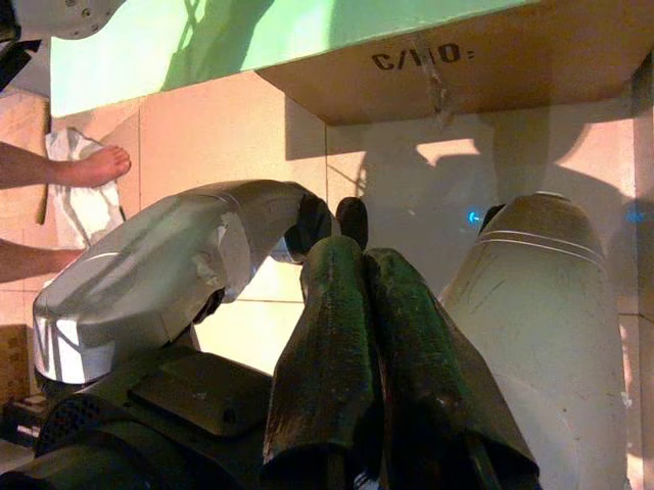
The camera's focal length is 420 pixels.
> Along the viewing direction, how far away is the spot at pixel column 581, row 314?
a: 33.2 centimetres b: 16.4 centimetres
b
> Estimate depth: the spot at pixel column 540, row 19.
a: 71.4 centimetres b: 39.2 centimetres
b
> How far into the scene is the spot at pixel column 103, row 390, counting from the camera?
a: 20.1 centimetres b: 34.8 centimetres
a
